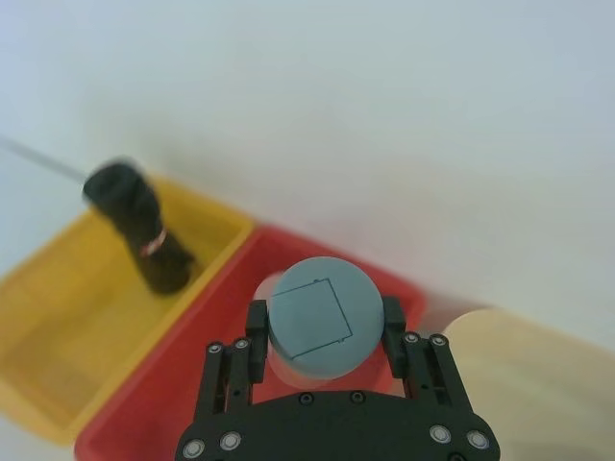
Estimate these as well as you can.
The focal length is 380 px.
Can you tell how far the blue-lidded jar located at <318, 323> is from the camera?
around 16.1cm
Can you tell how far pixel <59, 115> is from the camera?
around 44.9cm
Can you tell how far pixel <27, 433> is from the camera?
around 32.6cm
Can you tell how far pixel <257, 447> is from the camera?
around 10.0cm
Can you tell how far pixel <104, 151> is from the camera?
around 45.9cm
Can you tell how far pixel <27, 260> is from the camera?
around 36.9cm
